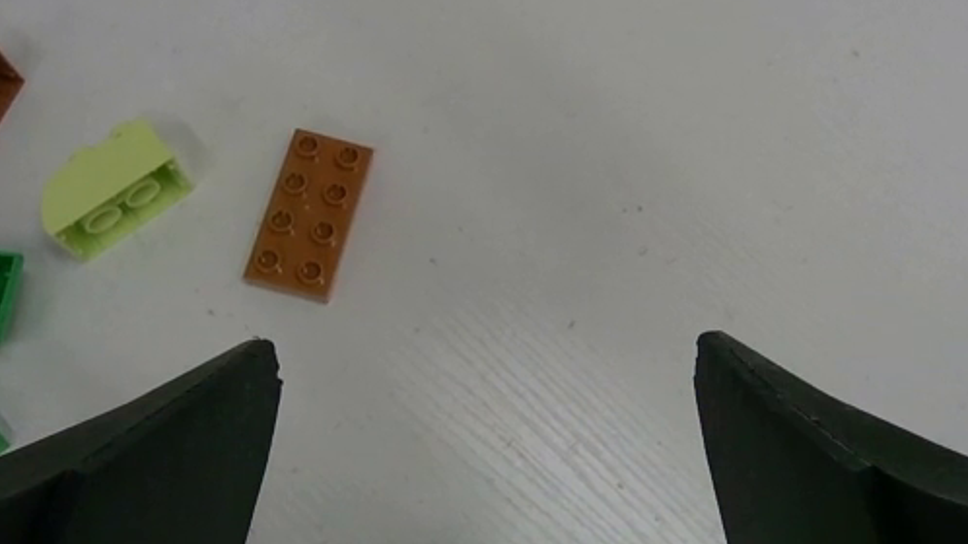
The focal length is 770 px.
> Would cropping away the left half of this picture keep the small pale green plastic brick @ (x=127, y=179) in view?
No.
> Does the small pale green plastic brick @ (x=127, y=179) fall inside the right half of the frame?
No.
